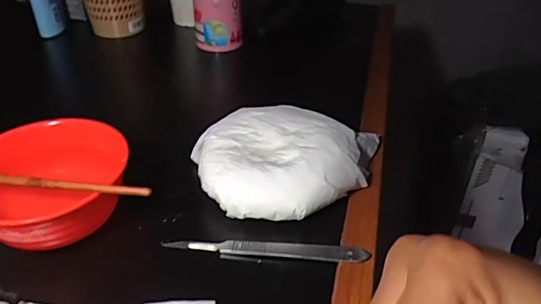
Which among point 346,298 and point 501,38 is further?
point 501,38

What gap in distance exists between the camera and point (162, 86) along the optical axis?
0.656m

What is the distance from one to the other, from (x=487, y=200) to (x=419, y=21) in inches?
17.05

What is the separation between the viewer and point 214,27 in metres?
0.557

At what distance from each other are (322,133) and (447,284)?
0.687 feet

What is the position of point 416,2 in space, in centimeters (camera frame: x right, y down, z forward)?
(26.7, -27.5, 83.6)

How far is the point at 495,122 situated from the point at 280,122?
2.378ft

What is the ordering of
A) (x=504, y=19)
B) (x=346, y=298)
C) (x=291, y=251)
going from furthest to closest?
(x=504, y=19) > (x=291, y=251) > (x=346, y=298)

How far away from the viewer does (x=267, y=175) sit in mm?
326

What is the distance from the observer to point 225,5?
537 millimetres

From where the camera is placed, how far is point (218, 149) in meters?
0.349

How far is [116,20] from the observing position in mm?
603

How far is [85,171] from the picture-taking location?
13.35 inches

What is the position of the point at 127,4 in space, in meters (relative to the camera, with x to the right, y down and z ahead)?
(-0.186, -0.193, 0.596)

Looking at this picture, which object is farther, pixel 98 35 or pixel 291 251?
pixel 98 35

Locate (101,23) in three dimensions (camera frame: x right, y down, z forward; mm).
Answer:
(-225, -171, 608)

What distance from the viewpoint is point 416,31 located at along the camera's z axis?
3.111ft

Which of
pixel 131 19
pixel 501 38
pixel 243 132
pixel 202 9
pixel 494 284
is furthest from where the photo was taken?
pixel 501 38

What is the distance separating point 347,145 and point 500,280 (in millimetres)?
206

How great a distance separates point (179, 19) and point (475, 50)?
0.653 meters

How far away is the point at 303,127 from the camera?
36.0 centimetres

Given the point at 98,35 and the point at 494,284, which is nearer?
the point at 494,284

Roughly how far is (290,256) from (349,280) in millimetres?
42
